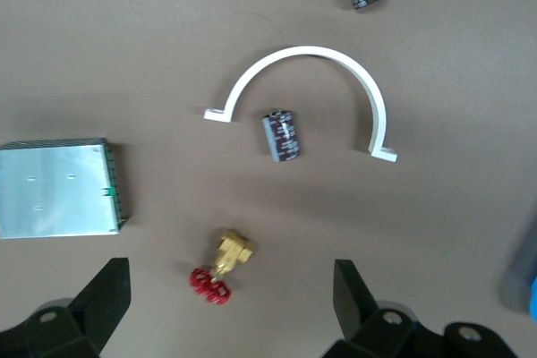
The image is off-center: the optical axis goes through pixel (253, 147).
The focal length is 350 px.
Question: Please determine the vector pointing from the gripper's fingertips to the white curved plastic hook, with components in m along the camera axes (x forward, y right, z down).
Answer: [0.177, -0.018, -0.093]

